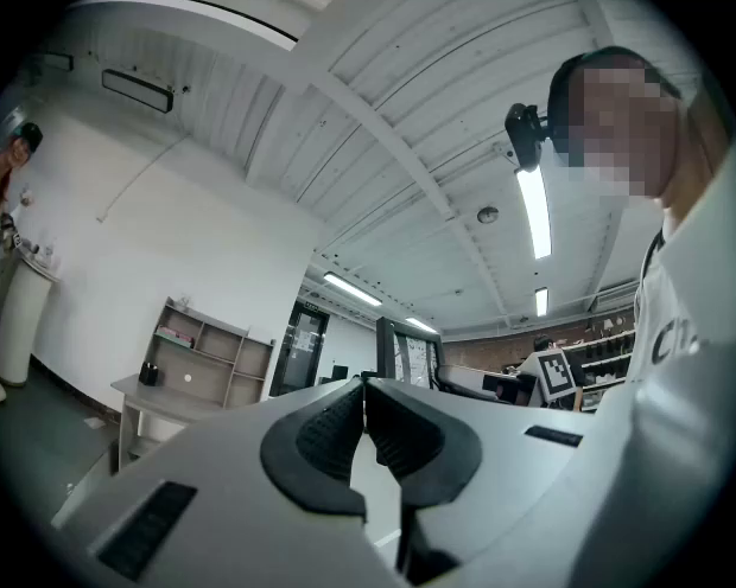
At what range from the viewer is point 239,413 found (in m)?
0.059

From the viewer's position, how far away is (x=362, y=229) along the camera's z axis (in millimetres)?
2238

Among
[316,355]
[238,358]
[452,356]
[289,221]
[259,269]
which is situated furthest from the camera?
[452,356]

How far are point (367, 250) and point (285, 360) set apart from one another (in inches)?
99.30

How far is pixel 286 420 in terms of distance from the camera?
6.1cm

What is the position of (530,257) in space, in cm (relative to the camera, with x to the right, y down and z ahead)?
(221.5, -49.6, 196.2)

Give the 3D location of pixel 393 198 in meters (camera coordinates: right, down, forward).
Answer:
(0.278, -1.030, 1.794)

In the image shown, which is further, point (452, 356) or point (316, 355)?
point (452, 356)

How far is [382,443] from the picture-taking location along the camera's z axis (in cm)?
8.5

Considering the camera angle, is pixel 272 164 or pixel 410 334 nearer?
pixel 410 334

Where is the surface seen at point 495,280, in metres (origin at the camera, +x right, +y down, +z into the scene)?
(2.021, -0.218, 2.515)

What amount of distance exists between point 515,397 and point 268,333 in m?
1.615

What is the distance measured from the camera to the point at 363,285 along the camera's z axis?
3362mm

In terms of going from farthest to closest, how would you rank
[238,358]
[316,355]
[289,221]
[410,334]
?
[316,355]
[289,221]
[238,358]
[410,334]

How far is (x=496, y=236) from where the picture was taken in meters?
1.868

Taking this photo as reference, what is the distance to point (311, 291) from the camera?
3.564 m

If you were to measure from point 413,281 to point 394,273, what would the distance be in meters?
0.378

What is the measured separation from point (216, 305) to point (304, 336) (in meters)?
2.486

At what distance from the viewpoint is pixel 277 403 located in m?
0.072

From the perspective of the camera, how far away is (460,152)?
1243 mm

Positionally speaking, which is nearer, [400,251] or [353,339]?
[400,251]

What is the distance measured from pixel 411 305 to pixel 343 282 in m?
1.690

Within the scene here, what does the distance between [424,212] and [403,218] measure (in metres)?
0.258
